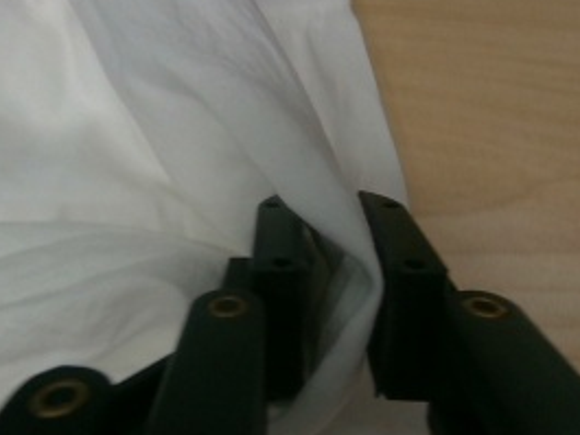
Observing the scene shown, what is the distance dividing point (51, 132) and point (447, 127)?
0.14 metres

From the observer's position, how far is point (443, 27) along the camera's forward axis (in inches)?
7.31

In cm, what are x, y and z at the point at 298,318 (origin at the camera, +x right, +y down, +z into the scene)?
(0.1, 1.6, 7.8)

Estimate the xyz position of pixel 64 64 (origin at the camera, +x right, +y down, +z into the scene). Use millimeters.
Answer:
(-85, -58, 177)

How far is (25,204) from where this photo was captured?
0.538ft

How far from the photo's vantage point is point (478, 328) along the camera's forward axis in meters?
0.07

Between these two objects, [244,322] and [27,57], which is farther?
[27,57]

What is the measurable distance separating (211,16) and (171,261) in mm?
93

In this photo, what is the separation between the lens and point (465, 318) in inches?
2.78

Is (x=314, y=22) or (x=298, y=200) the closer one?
(x=298, y=200)

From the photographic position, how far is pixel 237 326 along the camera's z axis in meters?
0.07

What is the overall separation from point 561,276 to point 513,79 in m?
0.07

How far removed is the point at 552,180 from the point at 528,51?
0.174 feet

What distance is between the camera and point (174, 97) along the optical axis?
0.532 feet

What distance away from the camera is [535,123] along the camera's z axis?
167 mm

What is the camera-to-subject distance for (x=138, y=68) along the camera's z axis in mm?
169

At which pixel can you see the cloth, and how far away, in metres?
(38, 169), 0.168 metres

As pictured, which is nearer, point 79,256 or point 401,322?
point 401,322
